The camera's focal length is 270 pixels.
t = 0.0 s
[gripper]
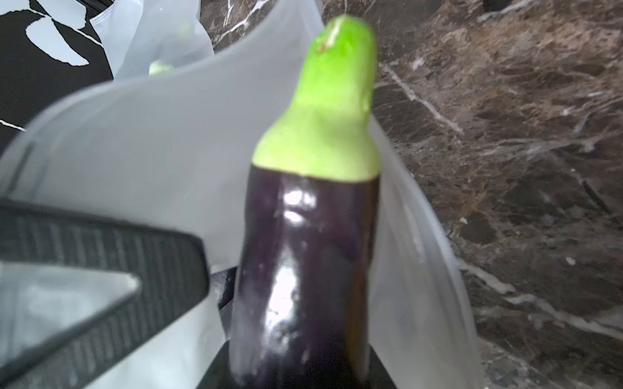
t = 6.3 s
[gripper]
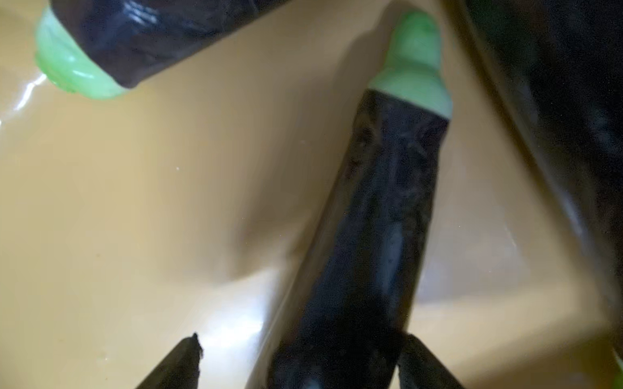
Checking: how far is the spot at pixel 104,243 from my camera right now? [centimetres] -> 11.4 centimeters
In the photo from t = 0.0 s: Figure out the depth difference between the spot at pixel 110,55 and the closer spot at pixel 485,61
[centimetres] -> 28.0 centimeters
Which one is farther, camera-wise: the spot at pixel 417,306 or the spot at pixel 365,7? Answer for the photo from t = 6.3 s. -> the spot at pixel 417,306
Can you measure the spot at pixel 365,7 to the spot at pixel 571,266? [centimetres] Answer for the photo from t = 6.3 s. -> 11.2 centimeters
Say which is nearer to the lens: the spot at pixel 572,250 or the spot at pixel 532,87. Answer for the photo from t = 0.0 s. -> the spot at pixel 572,250
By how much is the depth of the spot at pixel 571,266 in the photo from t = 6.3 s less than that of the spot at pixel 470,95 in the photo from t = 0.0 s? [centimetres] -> 7.3 centimeters
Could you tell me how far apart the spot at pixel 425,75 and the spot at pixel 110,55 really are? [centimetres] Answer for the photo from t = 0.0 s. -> 53.0 centimeters
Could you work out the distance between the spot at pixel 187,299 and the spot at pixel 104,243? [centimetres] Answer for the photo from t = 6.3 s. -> 4.3 centimeters
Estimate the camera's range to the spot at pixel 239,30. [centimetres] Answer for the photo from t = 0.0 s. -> 35.3 centimeters
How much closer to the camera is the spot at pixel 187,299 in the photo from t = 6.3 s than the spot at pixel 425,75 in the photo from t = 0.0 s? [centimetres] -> 7.9 centimeters
